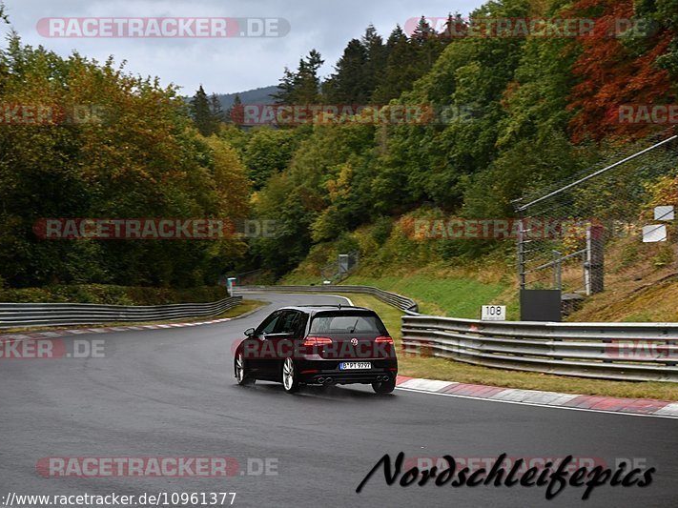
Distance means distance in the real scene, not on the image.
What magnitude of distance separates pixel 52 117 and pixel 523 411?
114ft

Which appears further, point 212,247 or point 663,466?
point 212,247

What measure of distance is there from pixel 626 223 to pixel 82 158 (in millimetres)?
34809

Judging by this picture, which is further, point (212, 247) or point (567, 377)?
point (212, 247)

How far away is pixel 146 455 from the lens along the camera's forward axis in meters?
8.83

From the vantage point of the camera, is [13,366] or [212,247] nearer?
[13,366]

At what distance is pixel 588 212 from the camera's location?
72.8 feet

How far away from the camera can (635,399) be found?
12632 millimetres

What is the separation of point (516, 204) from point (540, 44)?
133ft

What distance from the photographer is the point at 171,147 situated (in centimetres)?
5281

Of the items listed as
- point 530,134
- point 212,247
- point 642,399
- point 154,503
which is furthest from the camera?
point 212,247

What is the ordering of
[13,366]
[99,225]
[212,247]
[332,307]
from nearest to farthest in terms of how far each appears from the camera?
[332,307] → [13,366] → [99,225] → [212,247]

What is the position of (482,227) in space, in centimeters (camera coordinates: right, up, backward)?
(959, 179, -5786)

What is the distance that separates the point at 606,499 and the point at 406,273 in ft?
235

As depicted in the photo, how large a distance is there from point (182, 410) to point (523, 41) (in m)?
64.3

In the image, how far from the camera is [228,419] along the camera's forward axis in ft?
37.8

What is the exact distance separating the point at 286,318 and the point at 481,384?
12.1 ft

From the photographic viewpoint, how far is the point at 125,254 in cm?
5367

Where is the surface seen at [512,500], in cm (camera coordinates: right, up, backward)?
(140, -200, -698)

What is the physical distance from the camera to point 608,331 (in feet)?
50.2

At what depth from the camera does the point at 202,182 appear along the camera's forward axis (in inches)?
2600

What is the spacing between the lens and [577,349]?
1600 centimetres

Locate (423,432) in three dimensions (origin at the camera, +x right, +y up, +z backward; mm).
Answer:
(1017, -2137, -10353)
